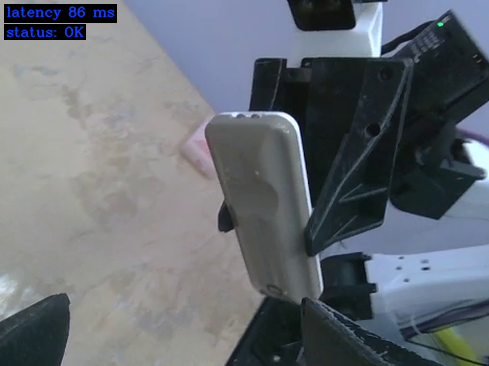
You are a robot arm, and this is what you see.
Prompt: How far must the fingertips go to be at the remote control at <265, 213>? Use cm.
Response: 9.3 centimetres.

